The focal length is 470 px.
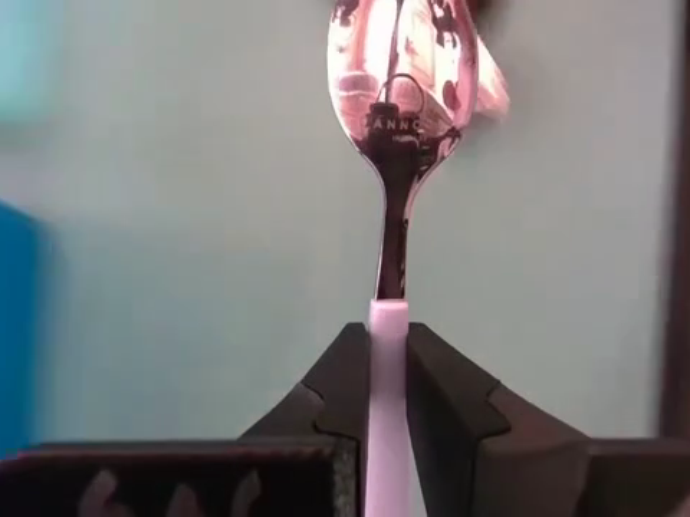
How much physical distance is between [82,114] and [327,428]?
0.186m

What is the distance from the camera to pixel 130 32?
0.624ft

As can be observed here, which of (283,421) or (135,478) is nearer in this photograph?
(135,478)

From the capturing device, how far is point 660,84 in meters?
0.179

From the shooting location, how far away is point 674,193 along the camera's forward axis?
175 millimetres

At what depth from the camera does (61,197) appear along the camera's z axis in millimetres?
189

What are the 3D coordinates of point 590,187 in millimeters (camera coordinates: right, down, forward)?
(94, -27, 178)

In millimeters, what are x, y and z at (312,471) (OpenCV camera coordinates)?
(-2, 16, 35)

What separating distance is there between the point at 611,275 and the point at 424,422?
12.6 cm

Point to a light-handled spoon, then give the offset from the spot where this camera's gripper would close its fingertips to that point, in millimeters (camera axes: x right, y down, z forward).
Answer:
(398, 86), offset (1, -54, -18)

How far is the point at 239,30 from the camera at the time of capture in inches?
7.40

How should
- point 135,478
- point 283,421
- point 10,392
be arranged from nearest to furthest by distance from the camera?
point 135,478
point 283,421
point 10,392

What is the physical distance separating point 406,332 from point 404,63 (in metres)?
0.054

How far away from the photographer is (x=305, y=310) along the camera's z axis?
7.15 inches

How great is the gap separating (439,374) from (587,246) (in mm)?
125

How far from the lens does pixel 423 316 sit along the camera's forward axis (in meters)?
0.178

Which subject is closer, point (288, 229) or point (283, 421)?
point (283, 421)

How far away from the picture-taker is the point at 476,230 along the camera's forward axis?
7.05 inches
